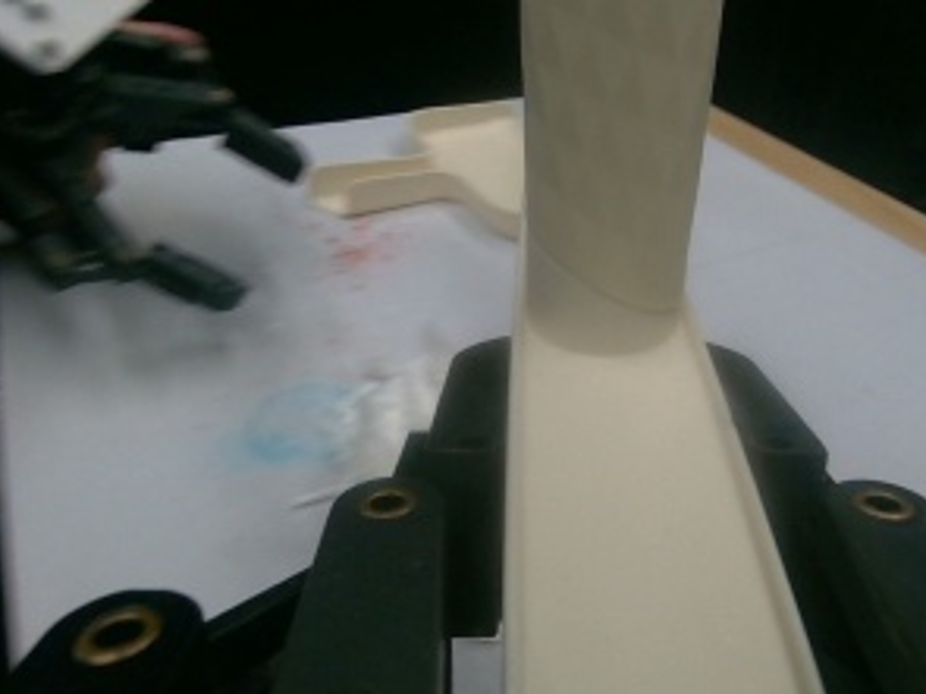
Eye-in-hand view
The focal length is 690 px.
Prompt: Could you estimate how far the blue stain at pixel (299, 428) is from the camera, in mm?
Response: About 274 mm.

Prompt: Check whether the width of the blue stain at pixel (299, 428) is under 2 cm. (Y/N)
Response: N.

